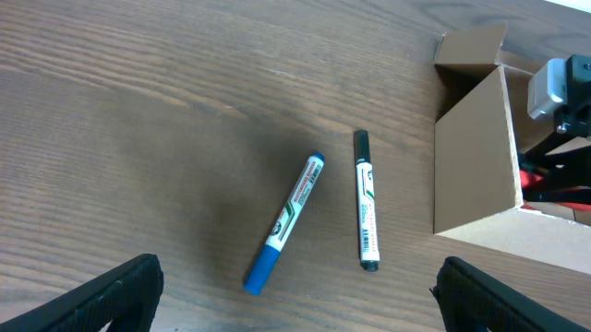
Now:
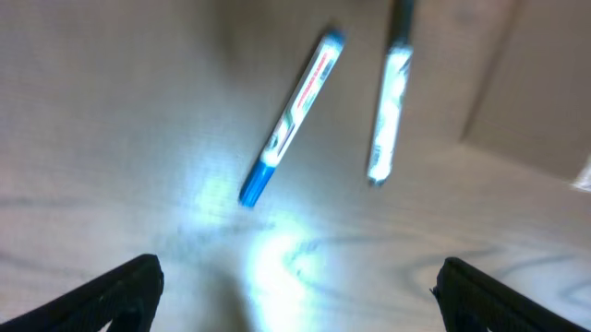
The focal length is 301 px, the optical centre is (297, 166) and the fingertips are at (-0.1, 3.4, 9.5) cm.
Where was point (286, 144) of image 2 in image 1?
[288, 230]
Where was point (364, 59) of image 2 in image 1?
[340, 175]
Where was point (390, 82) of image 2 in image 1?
[363, 179]
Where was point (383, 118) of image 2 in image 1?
[365, 207]
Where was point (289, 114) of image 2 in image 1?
[289, 204]
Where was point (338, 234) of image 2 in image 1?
[338, 326]
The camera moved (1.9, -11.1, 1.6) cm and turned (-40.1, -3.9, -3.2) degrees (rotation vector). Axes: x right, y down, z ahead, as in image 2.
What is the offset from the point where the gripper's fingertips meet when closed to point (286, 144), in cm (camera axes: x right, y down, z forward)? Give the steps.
Match in image 1: (288, 230)
Lens distortion: small
With the camera's turn undone = (288, 230) rotated by (40.1, 3.9, 3.2) degrees = (312, 5)
Disparity in y = 5 - 144 = -139 px
Pixels from centre = 5 - 166 = -161 px
Depth = (focal length × move down - pixels from centre × move ahead) / disparity = (301 × (-11.1) - (-161) × 1.6) / (-139) = (-3341.1 - (-257.6)) / (-139) = -3083.5 / (-139) = 22.2 cm
Right of the camera = (x - centre x) × depth / focal length = (286 - 297) × 22.2 / 301 = -0.8 cm
Down from the camera = (y - centre y) × depth / focal length = (144 - 166) × 22.2 / 301 = -1.6 cm
From the fingertips = (right, down, depth) - fingertips = (-0.8, -1.6, 22.2) - (-0.1, 3.4, 9.5) = (-0.7, -5.0, 12.7) cm
Between the fingers? no
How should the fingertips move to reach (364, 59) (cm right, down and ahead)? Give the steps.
Match in image 1: (340, 175)
Lens distortion: small
With the camera's turn undone = (340, 175) rotated by (40.1, 3.9, 3.2) degrees = (383, -70)
Disparity in y = -70 - 59 = -129 px
Pixels from centre = -70 - 166 = -236 px
Depth = (focal length × move down - pixels from centre × move ahead) / disparity = (301 × (-11.1) - (-236) × 1.6) / (-129) = (-3341.1 - (-377.6)) / (-129) = -2963.5 / (-129) = 23.0 cm
Right of the camera = (x - centre x) × depth / focal length = (364 - 297) × 23.0 / 301 = 5.1 cm
Down from the camera = (y - centre y) × depth / focal length = (59 - 166) × 23.0 / 301 = -8.2 cm
From the fingertips = (right, down, depth) - fingertips = (5.1, -8.2, 23.0) - (-0.1, 3.4, 9.5) = (5.2, -11.6, 13.5) cm
Between the fingers? no
